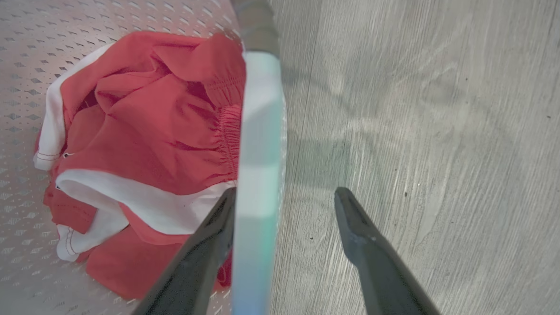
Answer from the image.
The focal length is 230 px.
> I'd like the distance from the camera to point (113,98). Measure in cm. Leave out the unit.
17.3
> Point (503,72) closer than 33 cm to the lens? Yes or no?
yes
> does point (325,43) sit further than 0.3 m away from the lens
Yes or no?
no
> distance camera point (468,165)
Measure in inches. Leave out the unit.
7.4
